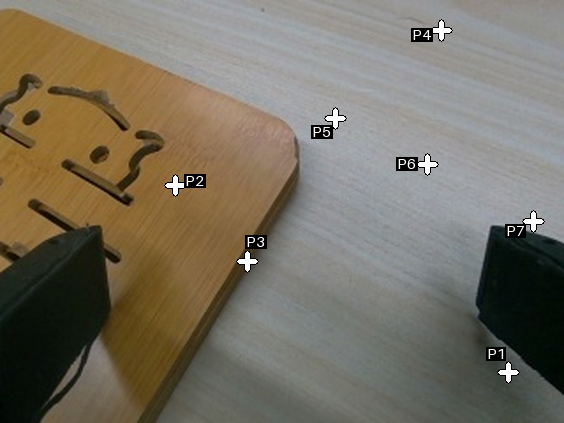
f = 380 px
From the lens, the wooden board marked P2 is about 11 cm away.
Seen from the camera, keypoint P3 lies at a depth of 11 cm.
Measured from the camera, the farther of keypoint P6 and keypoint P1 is keypoint P6.
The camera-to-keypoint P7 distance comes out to 11 cm.
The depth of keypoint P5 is 13 cm.
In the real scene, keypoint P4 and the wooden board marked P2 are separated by 11 cm, point to point.
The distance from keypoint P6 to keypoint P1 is 6 cm.
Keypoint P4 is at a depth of 14 cm.
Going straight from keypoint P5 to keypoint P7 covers 6 cm.
